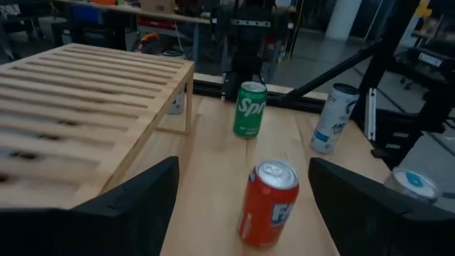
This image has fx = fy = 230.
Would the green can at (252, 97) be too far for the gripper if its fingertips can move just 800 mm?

no

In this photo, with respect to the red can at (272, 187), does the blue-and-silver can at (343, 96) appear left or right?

right

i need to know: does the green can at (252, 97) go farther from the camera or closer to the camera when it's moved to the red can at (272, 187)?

closer

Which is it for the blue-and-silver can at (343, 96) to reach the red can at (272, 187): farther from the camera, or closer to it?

closer

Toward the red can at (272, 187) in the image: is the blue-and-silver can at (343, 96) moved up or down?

down

